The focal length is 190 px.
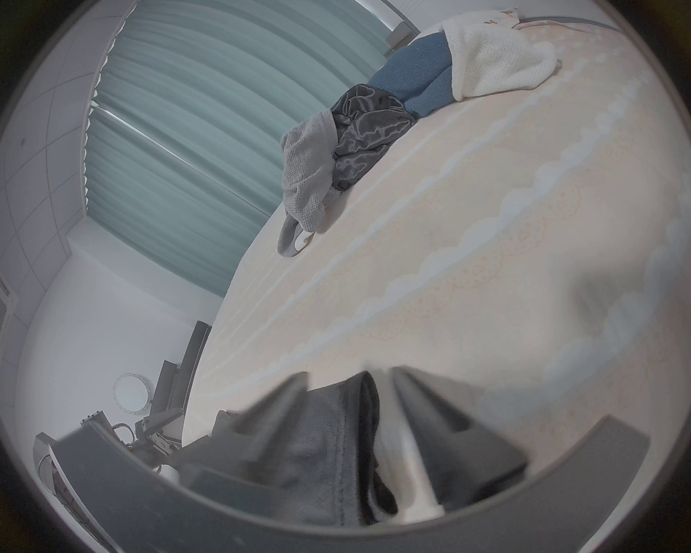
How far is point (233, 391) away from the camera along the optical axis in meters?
0.252

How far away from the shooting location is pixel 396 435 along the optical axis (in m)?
0.070

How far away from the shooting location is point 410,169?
0.167 metres

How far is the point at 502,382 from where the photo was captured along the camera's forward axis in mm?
52

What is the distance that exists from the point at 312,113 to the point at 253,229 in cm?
113.8

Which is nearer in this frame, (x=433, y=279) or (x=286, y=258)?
(x=433, y=279)

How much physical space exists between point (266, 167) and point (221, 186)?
1.488 ft

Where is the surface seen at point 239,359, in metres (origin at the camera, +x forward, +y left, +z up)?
(0.292, 0.189, -0.147)

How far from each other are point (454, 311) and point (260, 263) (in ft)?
1.853

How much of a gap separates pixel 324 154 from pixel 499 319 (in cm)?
29.1

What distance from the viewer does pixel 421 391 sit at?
0.187ft

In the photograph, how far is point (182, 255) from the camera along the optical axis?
1.813 m

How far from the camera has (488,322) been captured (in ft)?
0.218

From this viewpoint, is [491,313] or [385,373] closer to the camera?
[491,313]

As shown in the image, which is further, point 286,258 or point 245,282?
point 245,282

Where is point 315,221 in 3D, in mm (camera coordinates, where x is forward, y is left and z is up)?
(235, 38, 71)

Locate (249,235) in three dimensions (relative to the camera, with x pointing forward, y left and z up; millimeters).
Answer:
(1717, 951, 406)

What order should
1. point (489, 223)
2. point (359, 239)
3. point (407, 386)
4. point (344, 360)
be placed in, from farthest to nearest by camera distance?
point (359, 239) → point (344, 360) → point (489, 223) → point (407, 386)

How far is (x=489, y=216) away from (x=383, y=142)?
8.79 inches

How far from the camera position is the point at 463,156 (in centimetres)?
11.9

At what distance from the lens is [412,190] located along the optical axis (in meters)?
0.149

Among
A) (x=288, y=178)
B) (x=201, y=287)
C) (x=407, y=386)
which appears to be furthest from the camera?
(x=201, y=287)

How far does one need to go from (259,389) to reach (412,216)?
241 millimetres
